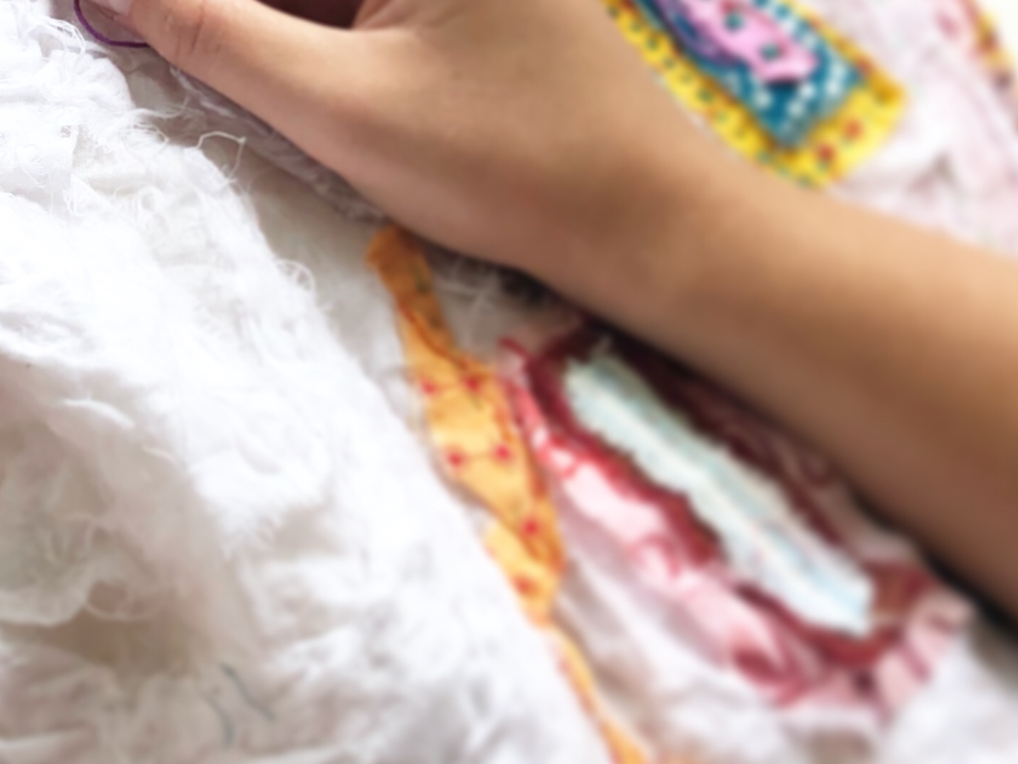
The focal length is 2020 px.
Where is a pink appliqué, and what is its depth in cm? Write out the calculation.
Location: (700, 557)
Edges: (501, 369), (923, 680)
Size in the image = √((923 − 501)² + (680 − 369)²) = 524 px
Physical size ≈ 7.9 cm
Depth = focal length × physical size ÷ size in the image = 2020 × 7.9 ÷ 524 = 30.5 cm
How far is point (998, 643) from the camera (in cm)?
29.6
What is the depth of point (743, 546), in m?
0.302
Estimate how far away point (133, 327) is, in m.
0.289
